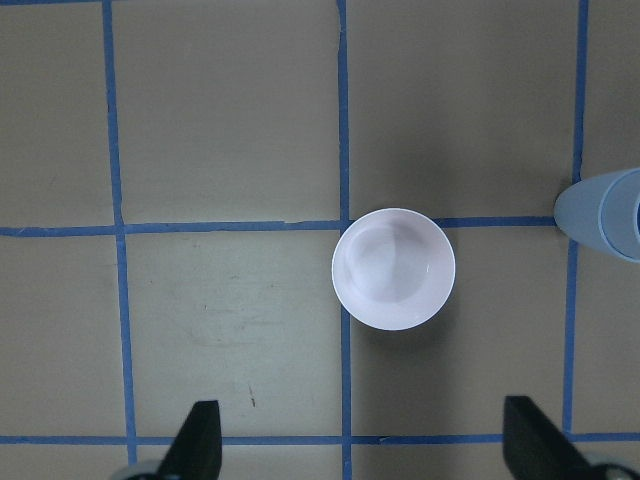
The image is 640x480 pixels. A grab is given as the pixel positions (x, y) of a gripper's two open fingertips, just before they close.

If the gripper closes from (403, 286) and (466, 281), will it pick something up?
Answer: Yes

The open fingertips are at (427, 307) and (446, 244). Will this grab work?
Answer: No

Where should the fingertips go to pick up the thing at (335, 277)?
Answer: [[404, 276], [470, 276]]

